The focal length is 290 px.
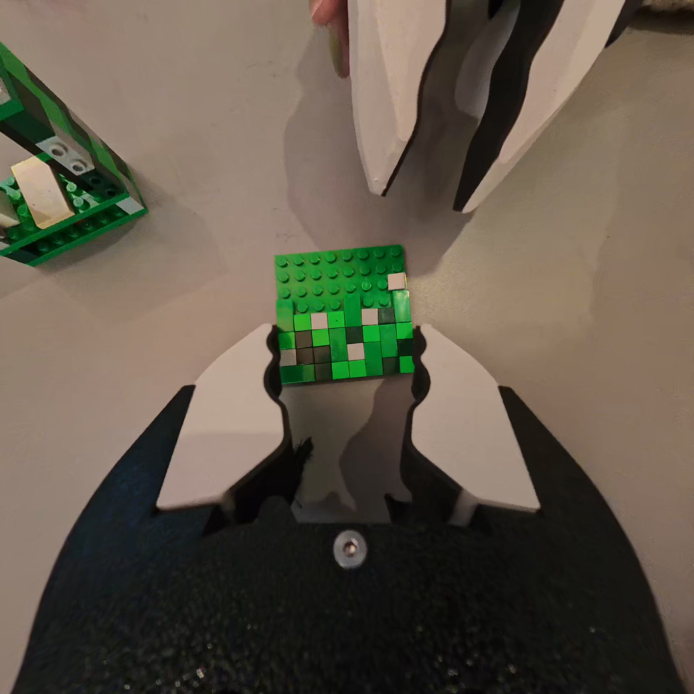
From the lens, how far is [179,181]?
15.3 centimetres

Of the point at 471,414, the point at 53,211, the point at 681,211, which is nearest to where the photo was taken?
the point at 471,414

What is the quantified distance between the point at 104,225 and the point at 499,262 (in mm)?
201

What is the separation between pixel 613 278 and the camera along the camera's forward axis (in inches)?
5.84

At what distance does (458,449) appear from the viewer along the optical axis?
0.233ft

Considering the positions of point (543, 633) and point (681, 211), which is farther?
point (681, 211)

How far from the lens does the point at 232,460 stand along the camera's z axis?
0.068 metres

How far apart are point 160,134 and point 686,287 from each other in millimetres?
285

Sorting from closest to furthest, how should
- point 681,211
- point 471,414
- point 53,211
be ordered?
point 471,414 < point 53,211 < point 681,211

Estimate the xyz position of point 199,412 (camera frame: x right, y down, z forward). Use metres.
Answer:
(-0.041, 0.018, 0.080)

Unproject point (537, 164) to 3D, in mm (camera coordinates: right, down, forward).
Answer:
(101, -97, 155)

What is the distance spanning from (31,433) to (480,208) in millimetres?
249

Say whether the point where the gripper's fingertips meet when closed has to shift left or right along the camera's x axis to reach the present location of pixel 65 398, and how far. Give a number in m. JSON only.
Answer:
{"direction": "left", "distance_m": 0.137}

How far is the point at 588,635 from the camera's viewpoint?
0.134 ft

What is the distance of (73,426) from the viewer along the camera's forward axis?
14.0 cm

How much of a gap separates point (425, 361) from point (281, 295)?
0.077 metres

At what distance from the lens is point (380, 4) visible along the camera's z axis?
73mm

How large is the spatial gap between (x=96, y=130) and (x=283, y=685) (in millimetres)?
235

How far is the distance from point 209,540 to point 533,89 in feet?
0.467

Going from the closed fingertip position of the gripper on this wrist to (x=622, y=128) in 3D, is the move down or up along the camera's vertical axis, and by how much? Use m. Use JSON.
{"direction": "up", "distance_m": 0.108}

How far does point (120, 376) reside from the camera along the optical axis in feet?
0.468

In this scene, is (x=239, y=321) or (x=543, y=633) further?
(x=239, y=321)

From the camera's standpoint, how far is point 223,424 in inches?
3.02

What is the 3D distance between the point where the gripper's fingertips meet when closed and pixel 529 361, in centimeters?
9.2

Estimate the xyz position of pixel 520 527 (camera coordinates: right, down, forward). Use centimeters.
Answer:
(3.4, 3.5, 5.6)

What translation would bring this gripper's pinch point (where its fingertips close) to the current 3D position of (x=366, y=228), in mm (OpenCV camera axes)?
(10, -52, 7)
